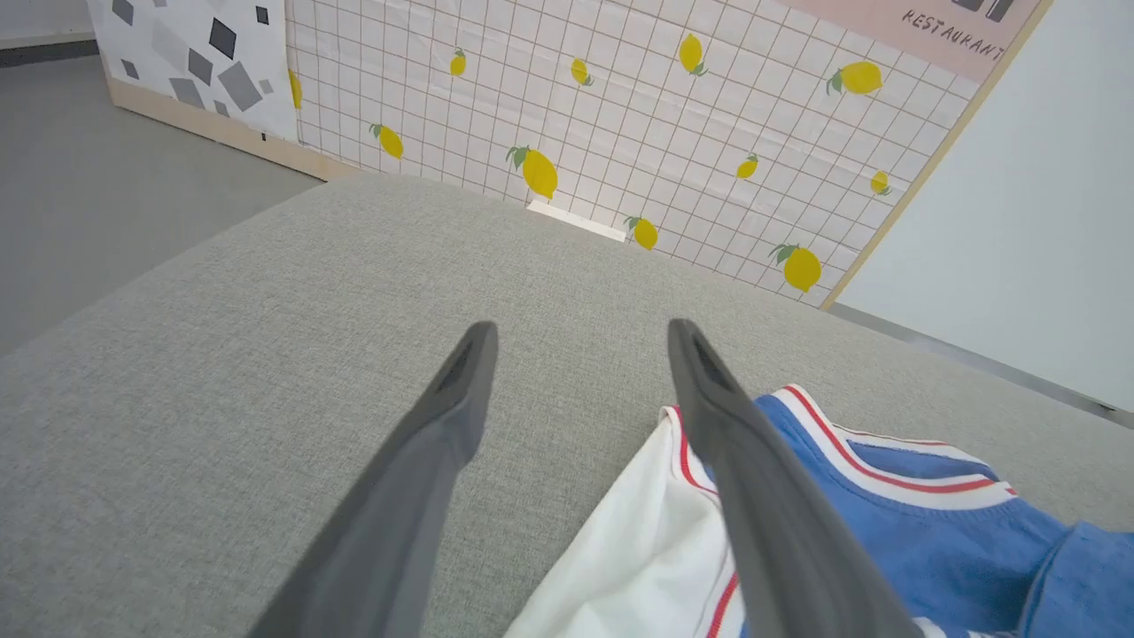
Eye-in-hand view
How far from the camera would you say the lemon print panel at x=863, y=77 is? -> I'd estimate 27.7 inches.
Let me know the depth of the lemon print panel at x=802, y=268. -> Roughly 35.6 inches.
